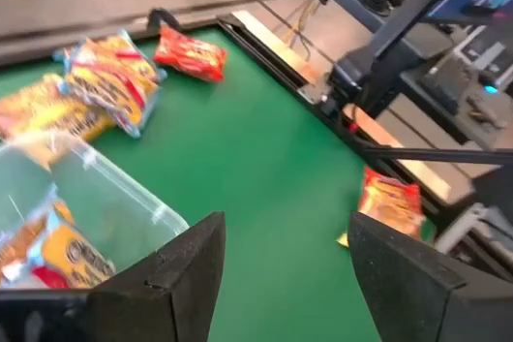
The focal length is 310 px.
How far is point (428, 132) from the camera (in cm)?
297.4
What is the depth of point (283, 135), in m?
0.67
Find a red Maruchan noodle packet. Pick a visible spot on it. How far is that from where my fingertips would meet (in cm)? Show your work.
Where the fingertips would meet: at (288, 225), depth ~ 11.0 cm
Red Maruchan noodle packet: at (193, 55), depth ~ 63.7 cm
Forward = object depth - fingertip depth = 63.7 - 11.0 = 52.7 cm
Right of the fingertips ~ -14.5 cm
Down from the fingertips ~ -25.3 cm
Total distance = sqrt(forward**2 + right**2 + down**2) = sqrt(52.7**2 + (-14.5)**2 + (-25.3)**2) = 60.2 cm
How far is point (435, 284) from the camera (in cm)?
6.1
